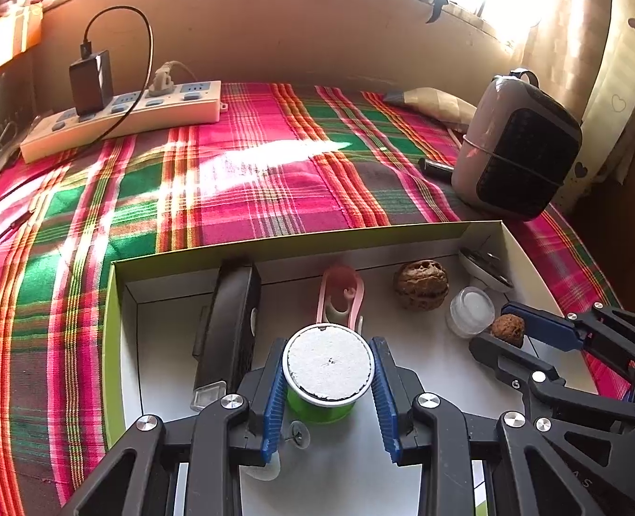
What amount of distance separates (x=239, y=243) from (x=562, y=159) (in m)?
0.28

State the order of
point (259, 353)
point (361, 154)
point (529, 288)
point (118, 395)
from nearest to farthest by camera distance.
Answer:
point (118, 395), point (259, 353), point (529, 288), point (361, 154)

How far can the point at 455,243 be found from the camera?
179 millimetres

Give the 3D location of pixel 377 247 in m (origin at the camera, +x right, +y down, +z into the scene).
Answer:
(0.033, -0.006, 0.156)

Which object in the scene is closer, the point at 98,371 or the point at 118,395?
the point at 118,395

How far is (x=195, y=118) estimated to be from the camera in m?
0.25

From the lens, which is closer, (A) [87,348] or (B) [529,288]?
(A) [87,348]

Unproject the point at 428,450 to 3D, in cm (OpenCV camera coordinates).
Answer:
(2.9, 5.1, 6.0)

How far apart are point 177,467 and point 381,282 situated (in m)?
0.14

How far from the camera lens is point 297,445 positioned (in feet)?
0.34

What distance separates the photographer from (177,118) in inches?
9.58

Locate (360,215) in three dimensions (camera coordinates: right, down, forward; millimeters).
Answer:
(30, -30, 202)

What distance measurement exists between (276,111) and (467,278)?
0.877ft

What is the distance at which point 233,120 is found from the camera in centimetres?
27.5

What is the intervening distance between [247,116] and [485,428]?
12.88 inches

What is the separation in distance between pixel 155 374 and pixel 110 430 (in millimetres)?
46

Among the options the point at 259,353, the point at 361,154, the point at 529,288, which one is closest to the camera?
the point at 259,353

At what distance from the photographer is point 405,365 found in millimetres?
136

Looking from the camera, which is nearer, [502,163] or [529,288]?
[529,288]

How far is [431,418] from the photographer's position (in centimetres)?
6.7

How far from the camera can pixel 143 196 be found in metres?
0.18

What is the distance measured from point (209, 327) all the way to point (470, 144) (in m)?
0.24

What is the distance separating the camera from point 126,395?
0.288 ft
